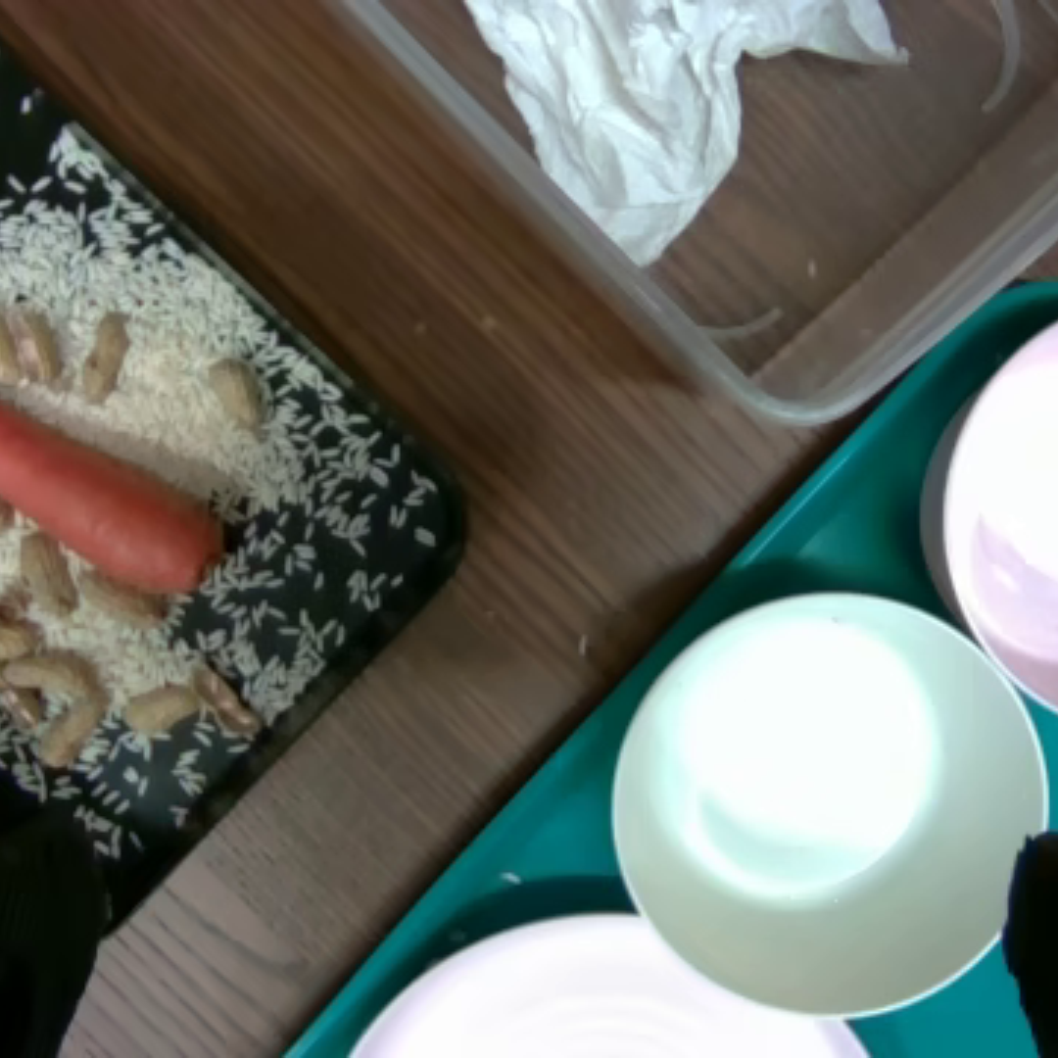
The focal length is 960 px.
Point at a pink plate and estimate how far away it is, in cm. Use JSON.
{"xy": [565, 988], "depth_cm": 30.5}
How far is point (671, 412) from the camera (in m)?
0.30
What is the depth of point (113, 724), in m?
0.30
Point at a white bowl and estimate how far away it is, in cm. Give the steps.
Pixel: (833, 809)
Endpoints: (744, 993), (910, 610)
Size in pixels = √((910 - 744)² + (993 - 610)²) = 417 px
Physical size ≈ 11.7 cm
Distance = focal length × physical size / size in pixels = 960 × 11.7 / 417 = 26.9 cm
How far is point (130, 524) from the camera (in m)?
0.28
